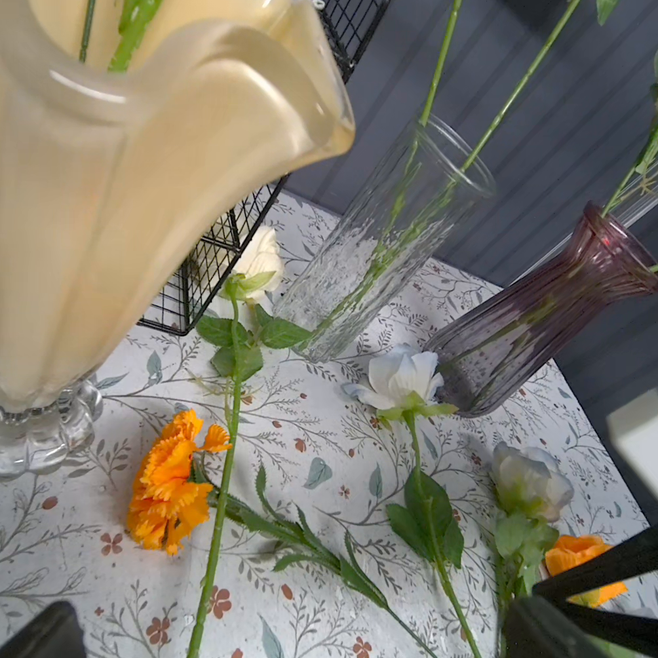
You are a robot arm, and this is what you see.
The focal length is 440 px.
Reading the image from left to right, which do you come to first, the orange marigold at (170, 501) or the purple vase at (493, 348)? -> the orange marigold
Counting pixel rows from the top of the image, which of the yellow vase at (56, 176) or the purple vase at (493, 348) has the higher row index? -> the purple vase
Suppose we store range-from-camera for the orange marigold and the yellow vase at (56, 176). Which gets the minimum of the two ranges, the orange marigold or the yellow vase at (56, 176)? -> the yellow vase
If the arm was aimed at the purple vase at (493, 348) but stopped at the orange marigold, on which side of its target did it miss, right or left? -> left
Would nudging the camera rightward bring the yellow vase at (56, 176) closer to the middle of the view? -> no
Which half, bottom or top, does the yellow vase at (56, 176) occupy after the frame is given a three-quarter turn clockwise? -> bottom
